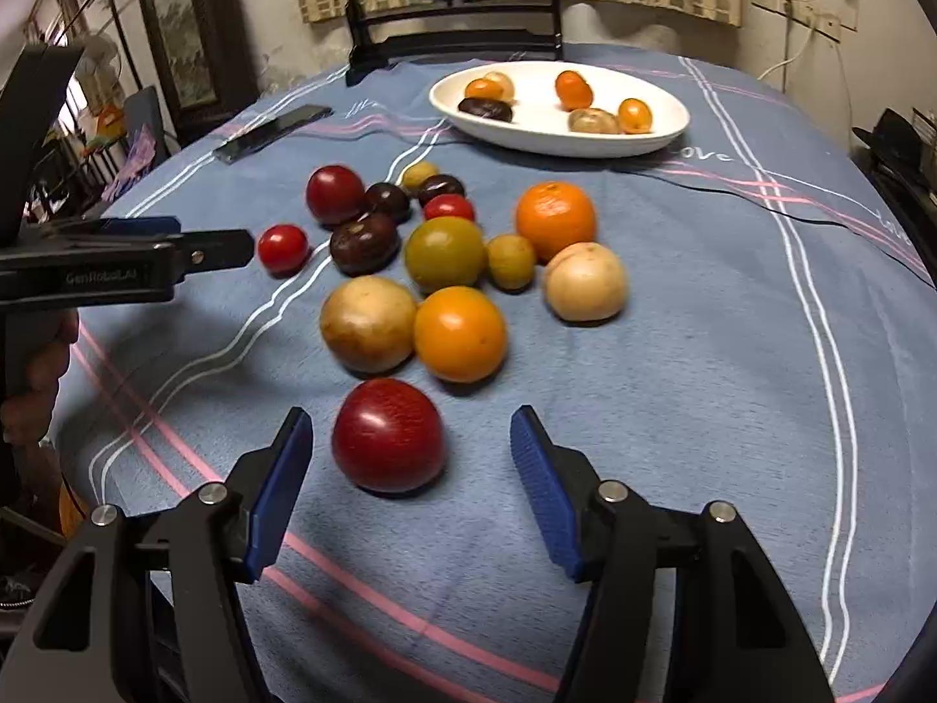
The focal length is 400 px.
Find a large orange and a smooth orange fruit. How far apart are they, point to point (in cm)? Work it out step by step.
Large orange: pixel (554, 213), depth ≈ 18.7 cm
Smooth orange fruit: pixel (460, 330), depth ≈ 14.5 cm
Offset in the image plane ≈ 7.7 cm
Depth offset = 18.7 − 14.5 = 4.2 cm
Distance = √(offset in the image plane² + depth offset²) = √(7.7² + 4.2²) = 8.8 cm
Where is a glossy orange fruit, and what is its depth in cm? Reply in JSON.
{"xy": [575, 93], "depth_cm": 32.2}
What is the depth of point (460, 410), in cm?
15.5
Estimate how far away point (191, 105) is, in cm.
149.6
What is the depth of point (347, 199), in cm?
25.2
